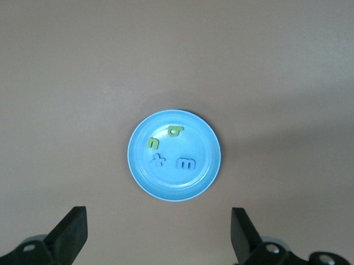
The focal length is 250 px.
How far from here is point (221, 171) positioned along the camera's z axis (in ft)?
1.78

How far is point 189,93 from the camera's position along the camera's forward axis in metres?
0.53

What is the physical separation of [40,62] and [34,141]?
0.18 m

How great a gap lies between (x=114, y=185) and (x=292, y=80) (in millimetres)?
454

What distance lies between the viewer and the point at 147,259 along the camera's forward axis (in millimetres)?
586

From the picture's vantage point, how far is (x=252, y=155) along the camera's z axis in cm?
53.3

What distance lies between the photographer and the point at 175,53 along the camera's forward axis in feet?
1.71

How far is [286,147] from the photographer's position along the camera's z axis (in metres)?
0.53

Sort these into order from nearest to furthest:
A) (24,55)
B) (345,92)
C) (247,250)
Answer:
1. (247,250)
2. (345,92)
3. (24,55)

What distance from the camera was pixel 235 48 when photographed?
1.672 feet

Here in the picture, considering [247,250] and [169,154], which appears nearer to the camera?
[247,250]

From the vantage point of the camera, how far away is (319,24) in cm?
49.0

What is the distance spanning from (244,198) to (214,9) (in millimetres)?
410

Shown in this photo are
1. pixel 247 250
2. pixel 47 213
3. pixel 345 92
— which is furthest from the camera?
pixel 47 213

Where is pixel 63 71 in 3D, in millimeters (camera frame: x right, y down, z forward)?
(-259, -140, 546)

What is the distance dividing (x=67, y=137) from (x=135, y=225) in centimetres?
26.2

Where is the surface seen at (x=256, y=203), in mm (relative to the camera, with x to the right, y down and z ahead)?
(176, 158, 546)

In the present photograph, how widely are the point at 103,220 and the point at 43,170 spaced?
187 mm

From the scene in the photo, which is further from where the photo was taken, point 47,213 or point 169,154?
point 47,213

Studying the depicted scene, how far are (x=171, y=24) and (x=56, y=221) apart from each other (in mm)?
536

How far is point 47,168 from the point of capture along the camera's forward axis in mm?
578

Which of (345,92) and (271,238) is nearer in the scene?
(345,92)

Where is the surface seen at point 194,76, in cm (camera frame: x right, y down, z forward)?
(3.6, -12.1, 52.4)
